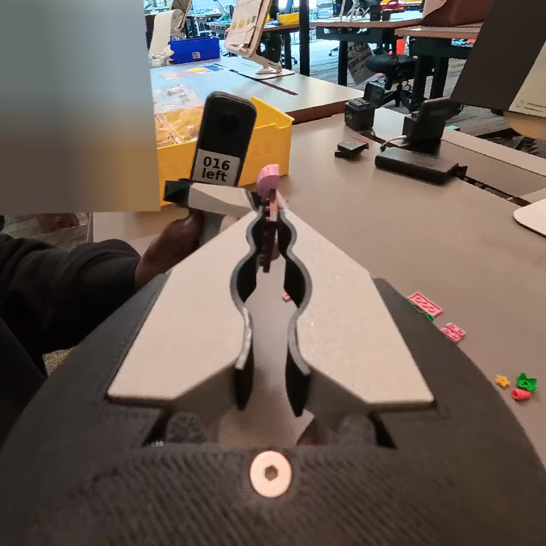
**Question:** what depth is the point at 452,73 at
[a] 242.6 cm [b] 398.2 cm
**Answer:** b

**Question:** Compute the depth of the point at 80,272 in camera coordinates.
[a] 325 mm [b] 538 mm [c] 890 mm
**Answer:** a

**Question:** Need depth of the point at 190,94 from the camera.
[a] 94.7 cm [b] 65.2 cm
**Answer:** b

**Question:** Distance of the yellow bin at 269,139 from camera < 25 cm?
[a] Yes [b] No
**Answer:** b

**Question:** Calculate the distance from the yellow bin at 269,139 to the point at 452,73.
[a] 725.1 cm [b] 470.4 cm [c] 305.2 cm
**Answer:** b

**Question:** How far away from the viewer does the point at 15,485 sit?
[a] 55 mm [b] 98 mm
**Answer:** a

